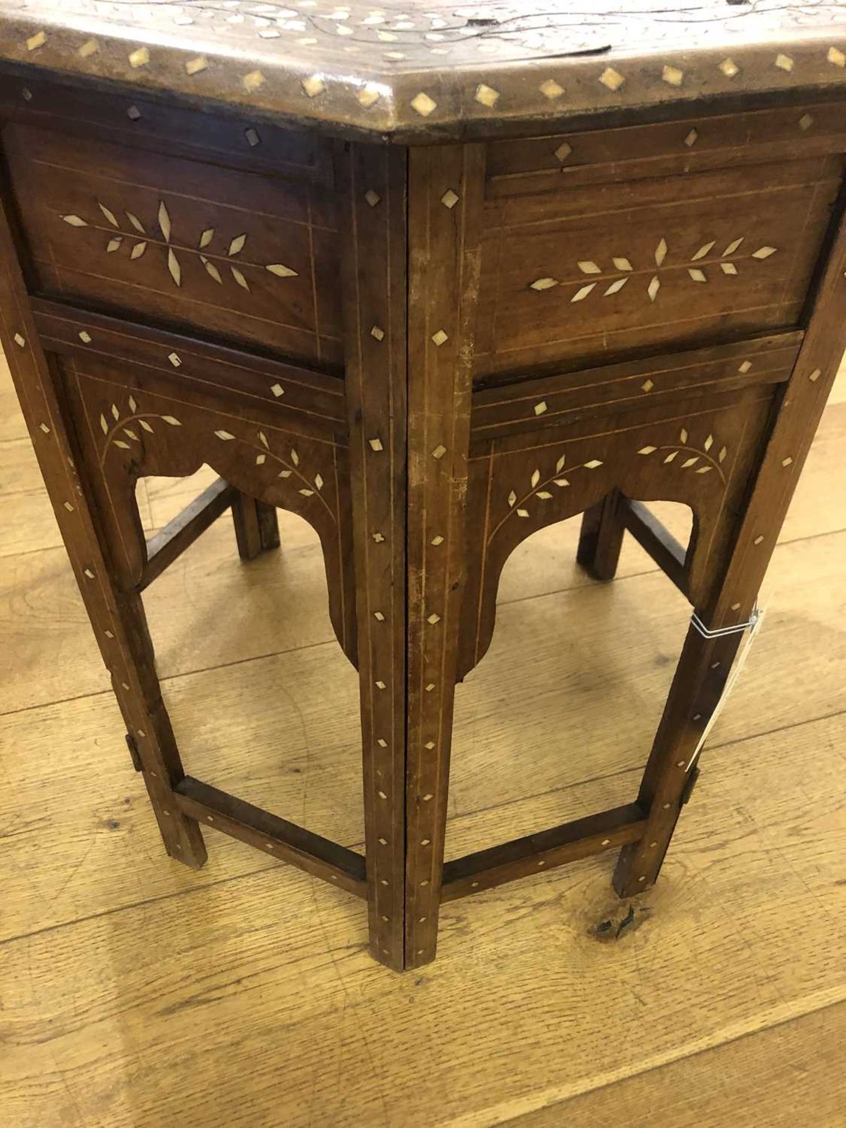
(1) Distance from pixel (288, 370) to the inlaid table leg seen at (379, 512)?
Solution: 10 cm.
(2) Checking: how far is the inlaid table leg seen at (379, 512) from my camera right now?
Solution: 79 cm.
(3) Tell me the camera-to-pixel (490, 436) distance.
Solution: 78 cm.
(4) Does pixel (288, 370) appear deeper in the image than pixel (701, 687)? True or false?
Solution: False.
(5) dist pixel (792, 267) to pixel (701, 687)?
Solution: 34 cm.
